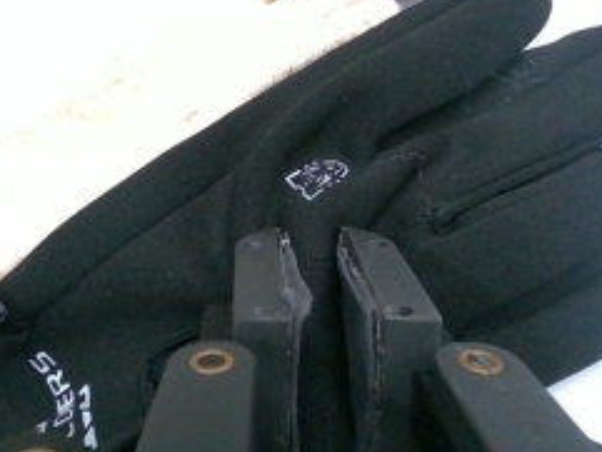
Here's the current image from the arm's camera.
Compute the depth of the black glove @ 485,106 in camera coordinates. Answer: 12.4 centimetres.
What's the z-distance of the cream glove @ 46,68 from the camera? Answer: 11.5 centimetres.
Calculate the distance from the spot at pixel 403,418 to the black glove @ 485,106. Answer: 7.7 centimetres.
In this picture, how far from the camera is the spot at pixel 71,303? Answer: 9.1 centimetres.
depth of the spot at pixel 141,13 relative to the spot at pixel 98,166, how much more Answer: 3.0 centimetres.
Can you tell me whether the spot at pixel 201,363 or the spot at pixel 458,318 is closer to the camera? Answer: The spot at pixel 201,363.
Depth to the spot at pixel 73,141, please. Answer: 10.8 centimetres.
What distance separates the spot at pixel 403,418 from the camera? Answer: 7.5 centimetres.
